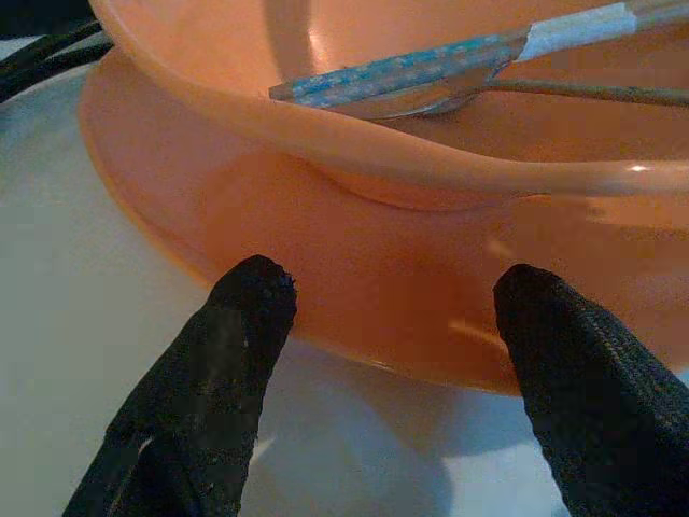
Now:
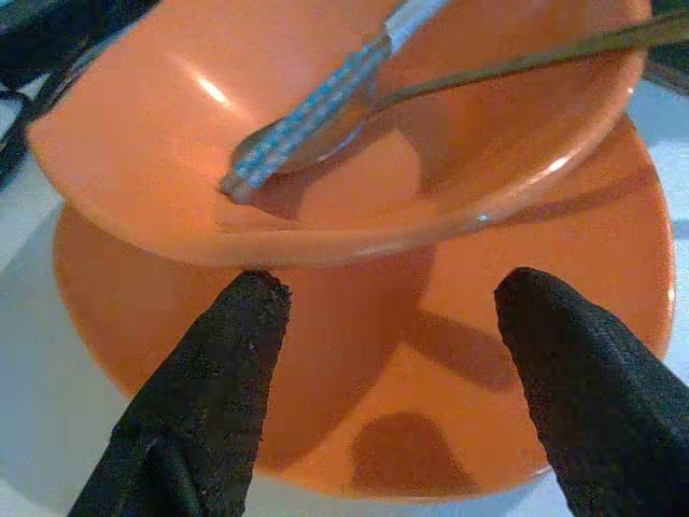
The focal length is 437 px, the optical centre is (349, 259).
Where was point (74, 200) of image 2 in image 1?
moved
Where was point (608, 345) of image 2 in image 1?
on the gripper
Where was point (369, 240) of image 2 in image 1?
moved
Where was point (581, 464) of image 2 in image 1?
on the gripper
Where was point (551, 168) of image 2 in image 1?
moved
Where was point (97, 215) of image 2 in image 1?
moved
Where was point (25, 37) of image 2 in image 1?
out of view
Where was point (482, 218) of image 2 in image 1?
moved
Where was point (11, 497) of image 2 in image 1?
out of view
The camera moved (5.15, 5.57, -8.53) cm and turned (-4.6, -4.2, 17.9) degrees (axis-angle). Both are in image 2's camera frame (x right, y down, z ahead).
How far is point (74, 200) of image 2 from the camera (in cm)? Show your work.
Match in image 1: it moved, so can't triangulate
Estimated depth ≈ 10.7 cm
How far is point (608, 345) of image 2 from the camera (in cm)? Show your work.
Match in image 1: it moves with the camera, so can't triangulate
Estimated depth ≈ 6.8 cm
